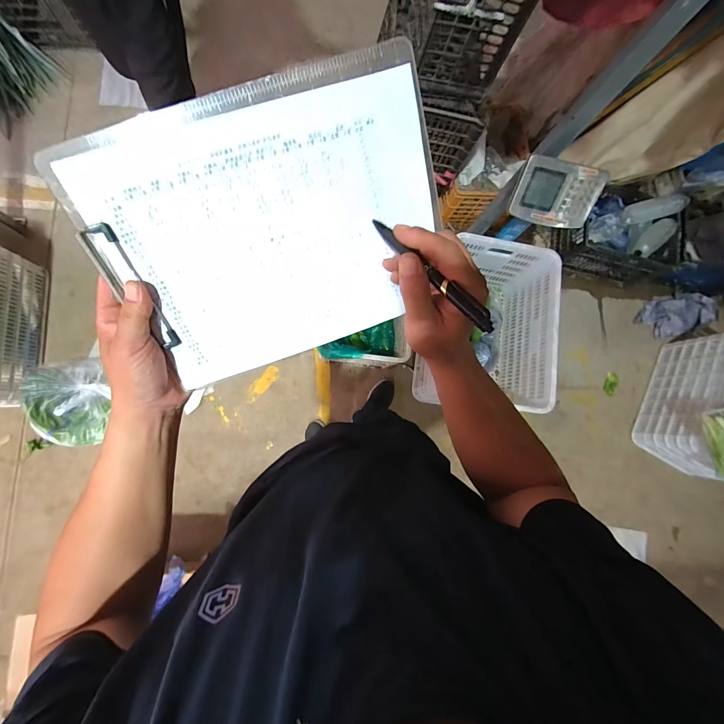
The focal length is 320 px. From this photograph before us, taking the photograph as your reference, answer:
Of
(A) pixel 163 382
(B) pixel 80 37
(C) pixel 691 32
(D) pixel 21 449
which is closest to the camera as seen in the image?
(A) pixel 163 382

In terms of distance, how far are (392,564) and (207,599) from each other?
0.426 ft

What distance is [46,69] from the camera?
1.49 meters

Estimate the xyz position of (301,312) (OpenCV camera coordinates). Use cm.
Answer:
(-6.2, -5.1, 32.6)

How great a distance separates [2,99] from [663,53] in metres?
2.71

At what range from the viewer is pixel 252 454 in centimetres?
142.7

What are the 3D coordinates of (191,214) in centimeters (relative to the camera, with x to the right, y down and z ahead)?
(-14.6, -12.6, 27.4)

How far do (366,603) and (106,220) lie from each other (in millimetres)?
347

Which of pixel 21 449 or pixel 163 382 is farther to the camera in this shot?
pixel 21 449

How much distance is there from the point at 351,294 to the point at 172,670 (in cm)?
30.2

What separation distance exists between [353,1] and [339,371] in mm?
2028

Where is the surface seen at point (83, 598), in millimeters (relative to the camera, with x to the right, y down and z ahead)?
(-252, 214, 289)

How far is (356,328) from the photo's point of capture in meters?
0.34

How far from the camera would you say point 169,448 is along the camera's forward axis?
1.124 ft

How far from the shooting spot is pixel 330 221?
299 millimetres

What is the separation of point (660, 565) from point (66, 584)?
2.25m

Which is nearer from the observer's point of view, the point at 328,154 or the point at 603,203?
the point at 328,154

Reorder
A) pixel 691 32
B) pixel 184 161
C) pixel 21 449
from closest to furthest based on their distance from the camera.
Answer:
1. pixel 184 161
2. pixel 691 32
3. pixel 21 449

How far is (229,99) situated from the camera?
0.25 m

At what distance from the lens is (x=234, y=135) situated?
25.9cm

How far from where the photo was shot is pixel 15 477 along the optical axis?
1.28 metres

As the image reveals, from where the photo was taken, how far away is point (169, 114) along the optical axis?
0.25 metres

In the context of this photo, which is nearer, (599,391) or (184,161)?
(184,161)
